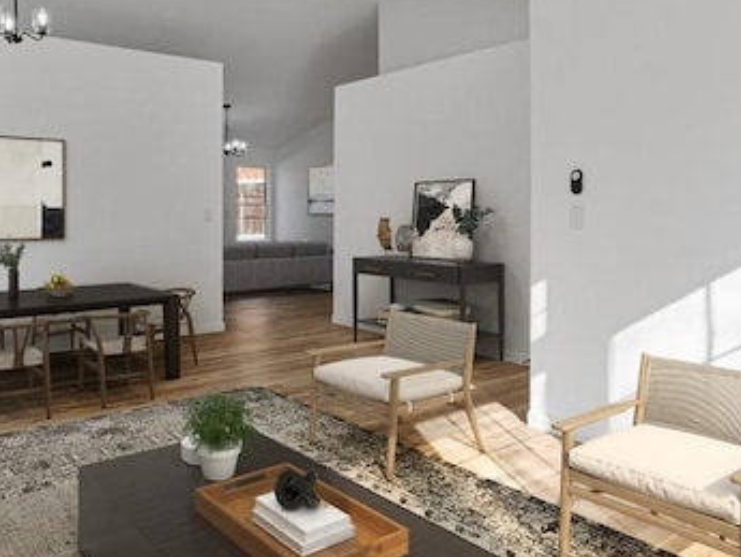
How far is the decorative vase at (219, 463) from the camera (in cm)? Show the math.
Edge pixels: (196, 451), (241, 451)
Actual span ≈ 15.8 cm
Span in the image = 241 - 196 = 45 px
Focal length ≈ 690 px
Depth = focal length * actual span / span in the image = 690 * 15.8 / 45 = 242.3 cm
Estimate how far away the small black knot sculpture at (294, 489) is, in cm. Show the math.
Edge pixels: (273, 490), (317, 490)
Actual span ≈ 12.9 cm
Span in the image = 317 - 273 = 44 px
Depth = focal length * actual span / span in the image = 690 * 12.9 / 44 = 202.3 cm
